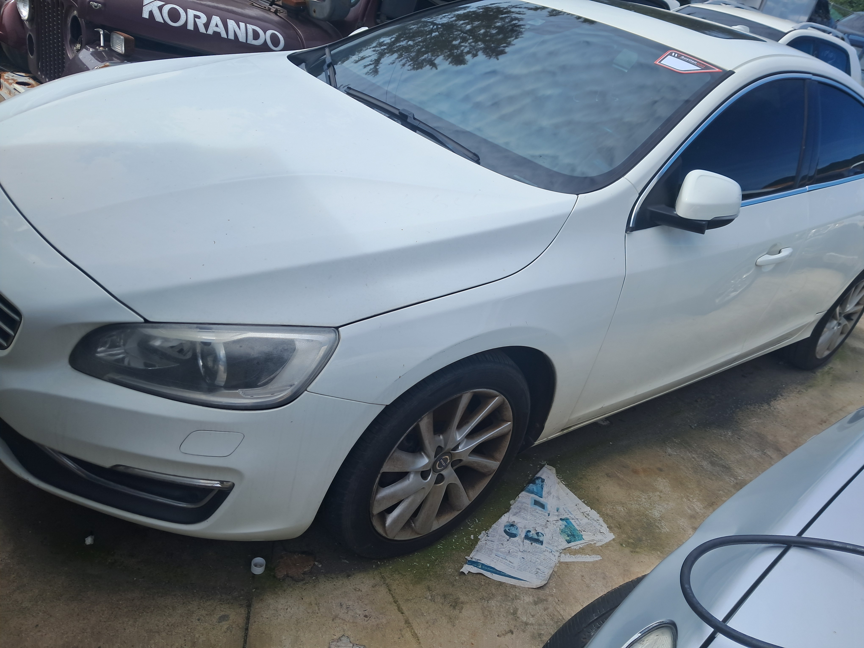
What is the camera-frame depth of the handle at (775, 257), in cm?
241.8
